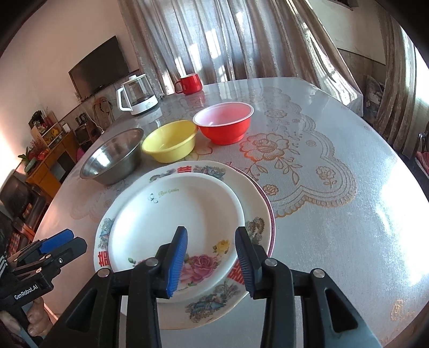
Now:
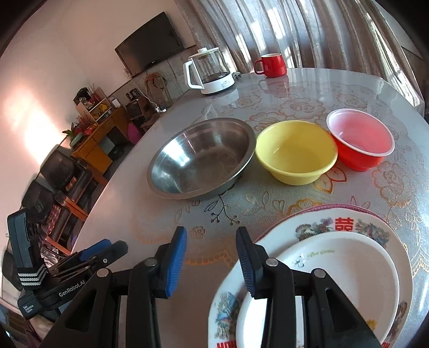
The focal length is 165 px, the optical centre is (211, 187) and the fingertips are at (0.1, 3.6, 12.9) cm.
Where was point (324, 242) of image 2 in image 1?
[167, 182]
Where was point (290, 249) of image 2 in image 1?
[143, 188]
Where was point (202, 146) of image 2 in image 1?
[116, 152]
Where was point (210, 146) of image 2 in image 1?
[121, 151]
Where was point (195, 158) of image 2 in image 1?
[113, 160]
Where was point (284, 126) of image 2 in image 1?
[169, 126]
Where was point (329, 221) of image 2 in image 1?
[173, 170]
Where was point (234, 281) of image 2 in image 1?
[113, 211]
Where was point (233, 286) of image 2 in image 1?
[112, 214]
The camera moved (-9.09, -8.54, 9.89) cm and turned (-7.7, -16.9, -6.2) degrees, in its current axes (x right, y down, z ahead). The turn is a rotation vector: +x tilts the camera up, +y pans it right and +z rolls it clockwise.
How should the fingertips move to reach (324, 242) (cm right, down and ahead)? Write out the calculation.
In image 1: (167, 182)
Lens distortion: too large to triangulate
Depth ~ 11.3 cm
Right of the camera ~ 9.8 cm
Down from the camera ~ 4.8 cm
From the fingertips = (right, down, depth) - fingertips = (9.8, 4.8, 11.3) - (0.1, 3.6, 12.9) = (9.7, 1.2, -1.6) cm
Between the fingers? no
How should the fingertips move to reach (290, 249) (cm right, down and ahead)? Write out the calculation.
In image 1: (143, 188)
Lens distortion: too large to triangulate
Depth ~ 12.0 cm
Right of the camera ~ 6.7 cm
Down from the camera ~ 5.3 cm
From the fingertips = (right, down, depth) - fingertips = (6.7, 5.3, 12.0) - (0.1, 3.6, 12.9) = (6.6, 1.7, -0.9) cm
Between the fingers? no
